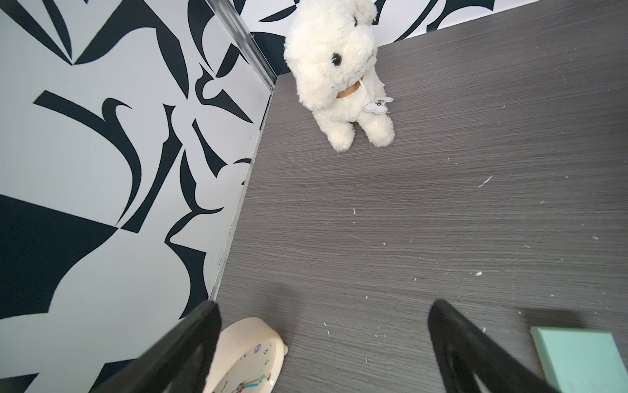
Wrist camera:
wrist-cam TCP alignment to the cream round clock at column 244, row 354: 82mm left / 169mm down
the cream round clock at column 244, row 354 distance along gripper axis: 74mm
